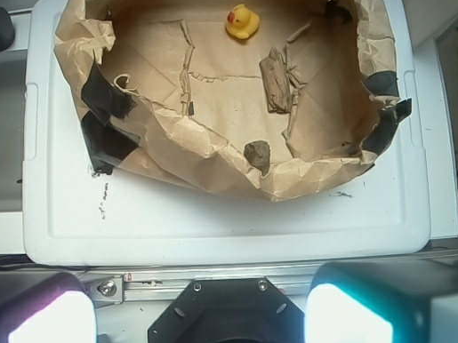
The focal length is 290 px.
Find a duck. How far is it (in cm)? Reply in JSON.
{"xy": [242, 24], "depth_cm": 28.3}
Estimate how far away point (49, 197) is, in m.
0.29
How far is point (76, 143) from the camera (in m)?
0.29
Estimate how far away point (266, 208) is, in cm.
28.3
